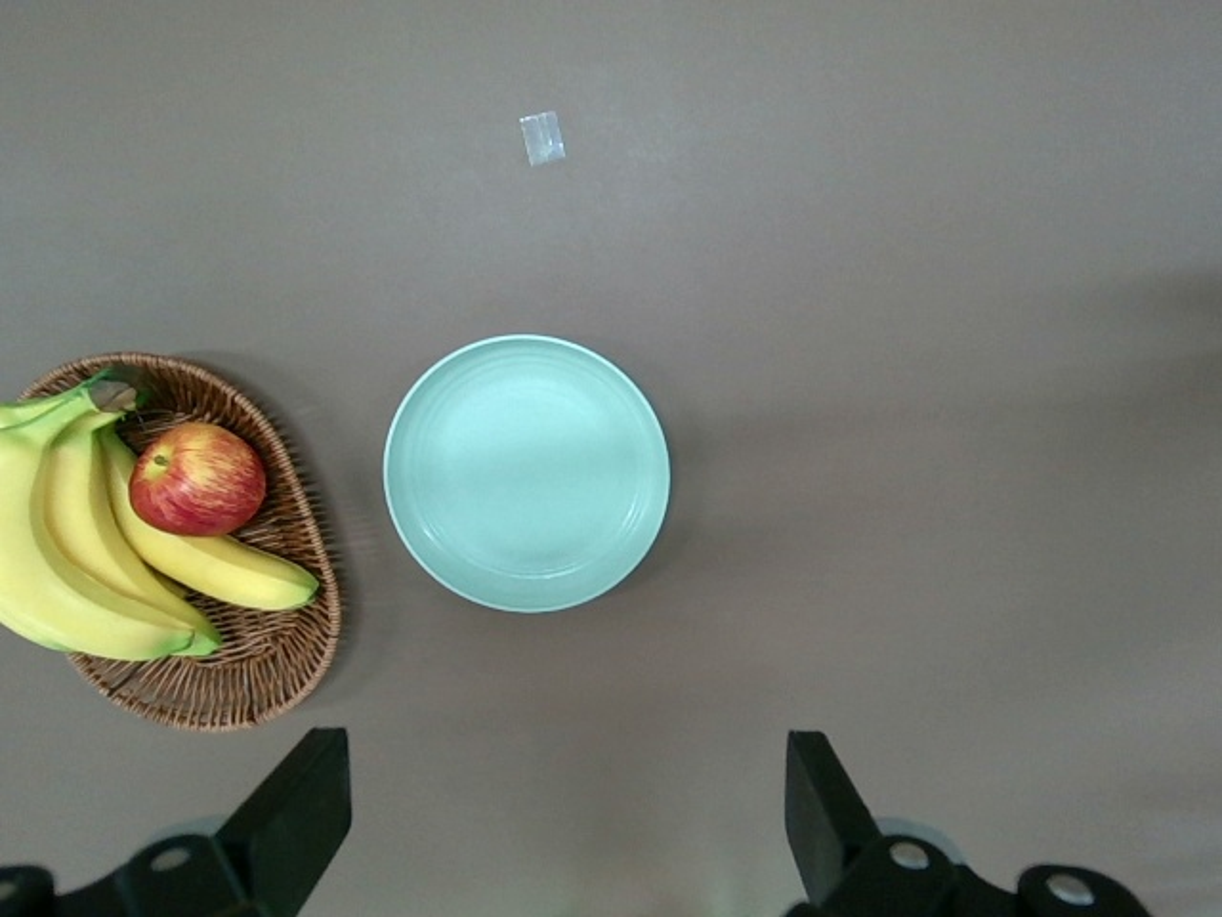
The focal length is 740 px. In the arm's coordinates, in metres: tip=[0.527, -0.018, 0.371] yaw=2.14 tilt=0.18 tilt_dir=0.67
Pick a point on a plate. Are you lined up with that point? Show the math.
Plate: pixel (527, 472)
Where the gripper would land: (591, 418)
Offset right in the image ≈ -0.047 m
Offset up in the image ≈ -0.038 m
Image right, in the arm's axes = (cos(yaw), sin(yaw)) = (cos(2.14), sin(2.14)) = (-0.539, 0.842)
Image up, in the arm's axes = (-sin(yaw), cos(yaw)) = (-0.842, -0.539)
Move = offset right × image right + offset up × image up = -0.047 × (-0.539, 0.842) + (-0.038) × (-0.842, -0.539) = (0.057, -0.019) m
Goal = tip + move = (0.527, -0.018) + (0.057, -0.019) = (0.584, -0.037) m
Length of the move = √(0.057² + (-0.019)²) = 0.060 m
Lined up (within 0.02 m)? 0.060 ≥ 0.02, so no
